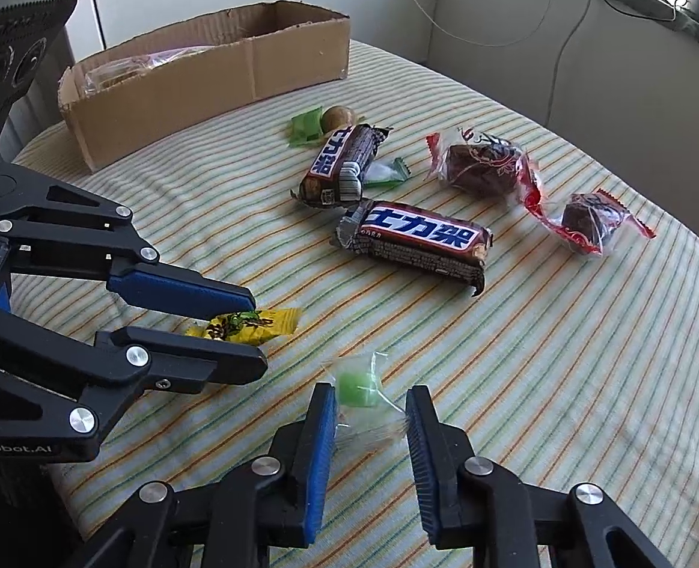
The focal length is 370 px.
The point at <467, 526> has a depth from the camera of 0.06 metres.
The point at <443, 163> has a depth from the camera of 0.20 metres.
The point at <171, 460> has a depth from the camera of 0.12 metres.
